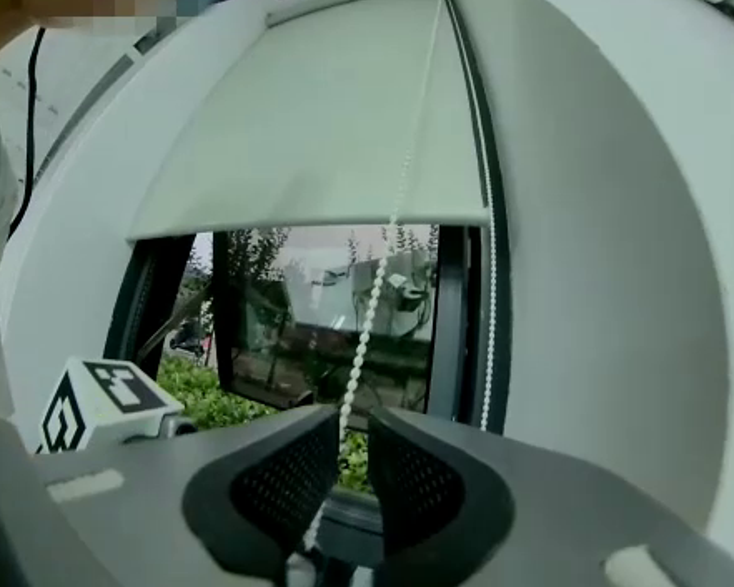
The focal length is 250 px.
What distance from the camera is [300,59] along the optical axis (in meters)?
0.492

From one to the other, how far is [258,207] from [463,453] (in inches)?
15.83

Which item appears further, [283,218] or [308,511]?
[283,218]

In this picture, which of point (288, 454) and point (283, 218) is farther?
point (283, 218)

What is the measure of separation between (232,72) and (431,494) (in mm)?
980

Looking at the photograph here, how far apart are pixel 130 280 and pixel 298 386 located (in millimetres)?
482

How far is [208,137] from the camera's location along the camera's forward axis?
460mm

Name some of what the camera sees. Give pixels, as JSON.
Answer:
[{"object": "single window", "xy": [323, 325]}, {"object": "white bead chain", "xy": [370, 311]}]

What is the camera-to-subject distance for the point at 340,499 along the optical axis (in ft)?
0.900

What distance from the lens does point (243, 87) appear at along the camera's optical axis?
1.655 feet

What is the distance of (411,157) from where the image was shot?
1.087 feet

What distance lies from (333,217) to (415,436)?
0.986 feet

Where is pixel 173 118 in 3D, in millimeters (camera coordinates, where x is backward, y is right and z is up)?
(-460, -485, 441)

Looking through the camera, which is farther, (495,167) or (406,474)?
(495,167)

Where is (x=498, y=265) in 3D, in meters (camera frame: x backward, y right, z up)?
(-0.271, 0.151, 0.032)

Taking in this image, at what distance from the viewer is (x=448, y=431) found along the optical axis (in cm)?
7.9

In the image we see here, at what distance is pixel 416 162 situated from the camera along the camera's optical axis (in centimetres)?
32.8

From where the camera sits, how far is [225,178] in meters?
0.402
